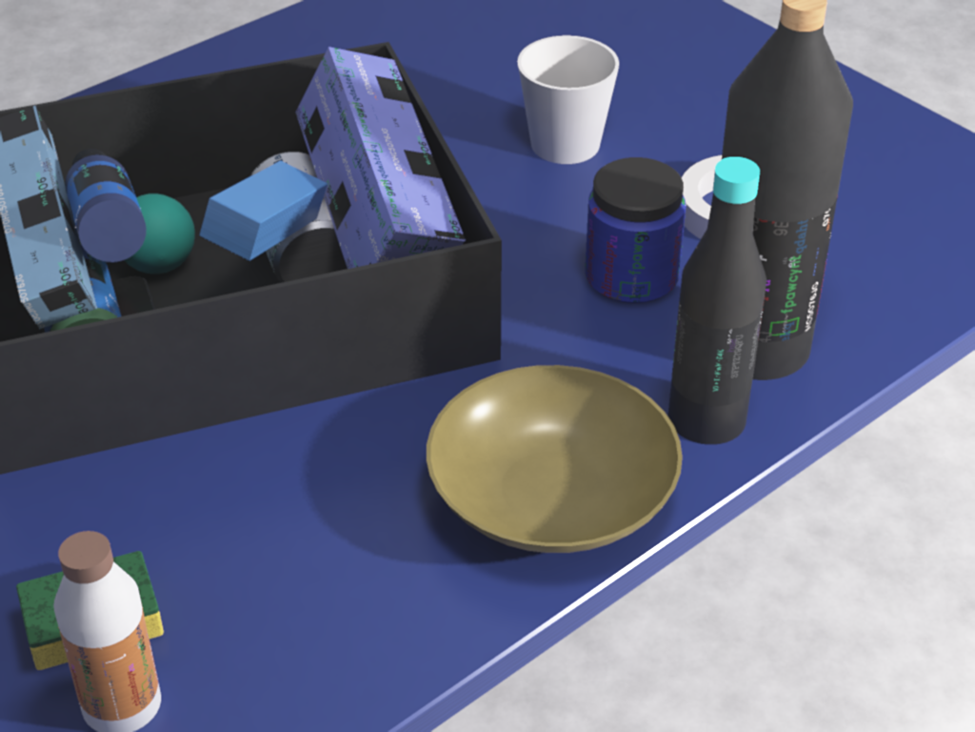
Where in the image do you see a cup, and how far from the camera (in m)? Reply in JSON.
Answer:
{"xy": [567, 111], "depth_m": 1.476}

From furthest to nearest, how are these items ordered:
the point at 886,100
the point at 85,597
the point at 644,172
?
the point at 886,100, the point at 644,172, the point at 85,597

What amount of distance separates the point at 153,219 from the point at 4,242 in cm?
16.4

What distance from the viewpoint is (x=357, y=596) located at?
3.753 feet

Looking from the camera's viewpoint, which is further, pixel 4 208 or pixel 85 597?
pixel 4 208

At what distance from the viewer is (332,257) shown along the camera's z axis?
1358 millimetres

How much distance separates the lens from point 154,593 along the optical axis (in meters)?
1.15

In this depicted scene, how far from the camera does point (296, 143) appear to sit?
1487mm

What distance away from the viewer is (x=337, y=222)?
1.33 meters

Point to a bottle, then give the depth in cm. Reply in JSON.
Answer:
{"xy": [104, 207], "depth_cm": 122.5}

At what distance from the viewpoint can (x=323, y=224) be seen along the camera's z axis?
1.33 m

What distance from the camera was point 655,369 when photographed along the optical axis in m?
1.32

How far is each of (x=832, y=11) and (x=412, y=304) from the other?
2169 mm

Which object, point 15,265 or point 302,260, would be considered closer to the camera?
point 15,265

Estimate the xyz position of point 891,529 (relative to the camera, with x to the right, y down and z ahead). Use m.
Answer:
(0.536, 0.217, 2.203)

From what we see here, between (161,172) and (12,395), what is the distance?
337 millimetres

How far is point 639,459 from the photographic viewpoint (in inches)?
48.10

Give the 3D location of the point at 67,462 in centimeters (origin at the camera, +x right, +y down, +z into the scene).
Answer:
(-31.4, 7.2, 124.0)

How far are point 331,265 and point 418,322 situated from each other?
0.13m
